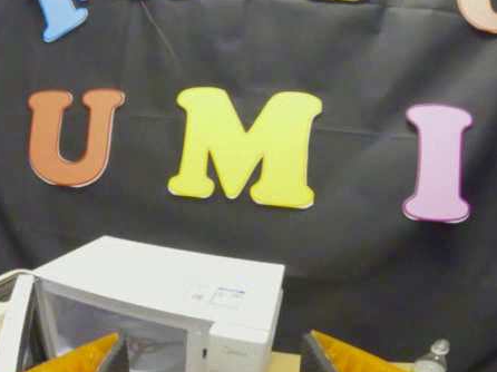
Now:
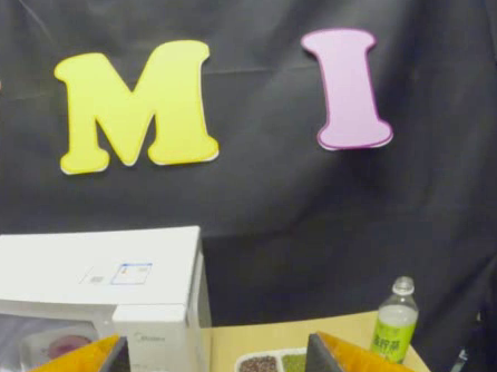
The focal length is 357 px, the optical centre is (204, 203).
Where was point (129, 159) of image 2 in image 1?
[232, 193]
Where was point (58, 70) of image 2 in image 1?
[181, 97]
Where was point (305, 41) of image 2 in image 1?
[410, 113]
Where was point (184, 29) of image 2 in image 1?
[302, 81]
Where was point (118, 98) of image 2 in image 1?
[232, 135]
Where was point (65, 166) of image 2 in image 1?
[172, 186]
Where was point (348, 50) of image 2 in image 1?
[446, 127]
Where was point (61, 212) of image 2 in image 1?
[159, 225]
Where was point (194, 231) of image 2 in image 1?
[281, 269]
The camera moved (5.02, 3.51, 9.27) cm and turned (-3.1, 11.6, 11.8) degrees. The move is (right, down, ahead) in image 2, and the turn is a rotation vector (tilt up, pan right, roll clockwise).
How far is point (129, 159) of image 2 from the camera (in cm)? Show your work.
Same point in image 1: (232, 193)
Lens distortion: too large to triangulate
Estimated depth: about 77.1 cm
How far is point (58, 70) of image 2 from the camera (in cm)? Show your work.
Same point in image 1: (181, 97)
Lens distortion: too large to triangulate
Estimated depth: about 72.5 cm
